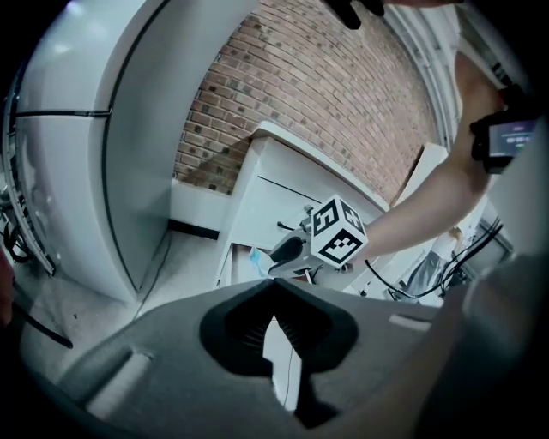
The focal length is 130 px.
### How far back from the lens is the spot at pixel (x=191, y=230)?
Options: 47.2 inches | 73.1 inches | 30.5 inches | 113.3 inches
30.5 inches

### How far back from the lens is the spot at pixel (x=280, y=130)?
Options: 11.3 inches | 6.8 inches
6.8 inches

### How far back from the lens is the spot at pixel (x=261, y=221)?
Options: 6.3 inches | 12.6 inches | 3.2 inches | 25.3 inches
12.6 inches

